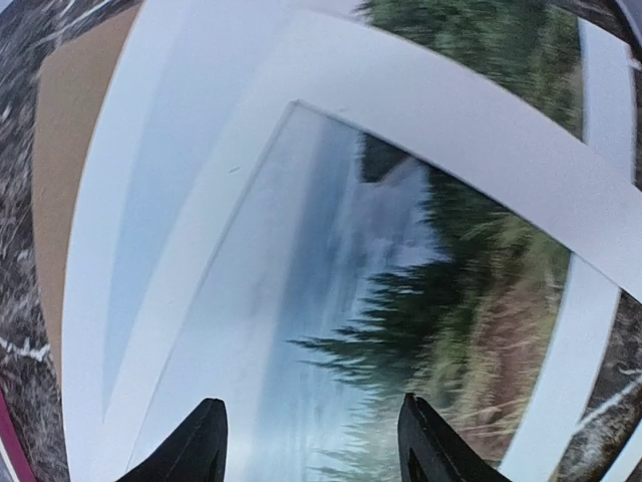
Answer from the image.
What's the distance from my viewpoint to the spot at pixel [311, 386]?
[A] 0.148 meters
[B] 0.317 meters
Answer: [A]
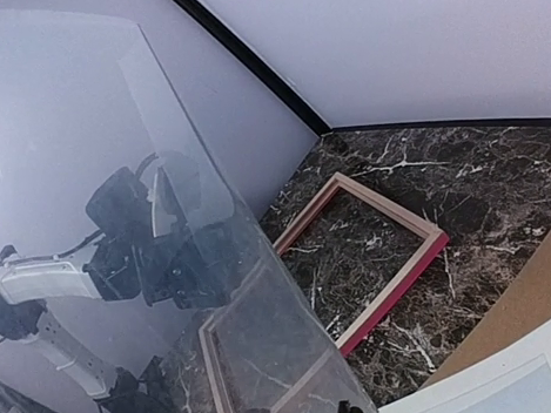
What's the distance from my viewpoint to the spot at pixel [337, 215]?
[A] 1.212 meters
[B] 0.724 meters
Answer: [B]
